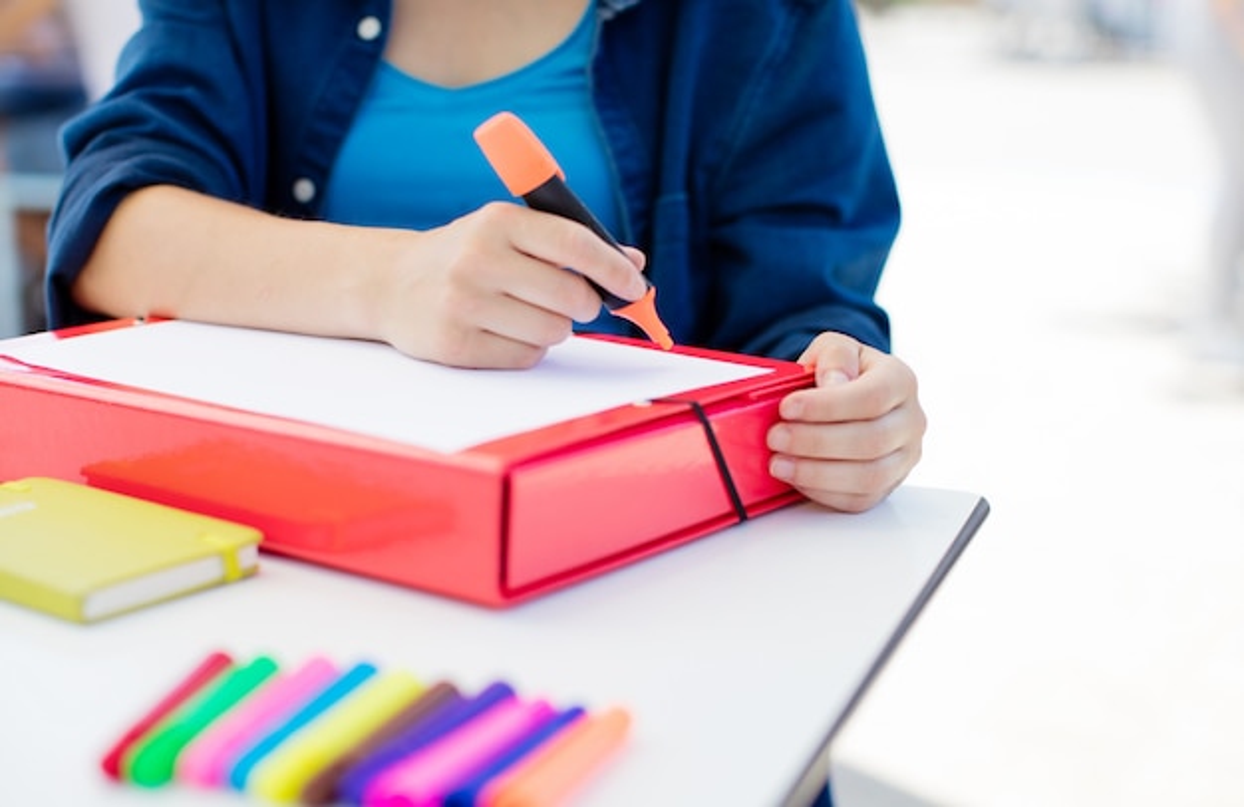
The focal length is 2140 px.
### need width of the orange highlighter
Tell me briefly.
Roughly 2 cm.

### Identify whichever of the orange highlighter and the yellow marker at (332, 736) lies farther from the camera. Tell me briefly.
My answer is the orange highlighter.

### 3 cm of clearance, enough for the pink marker at (251, 724)?
Yes.

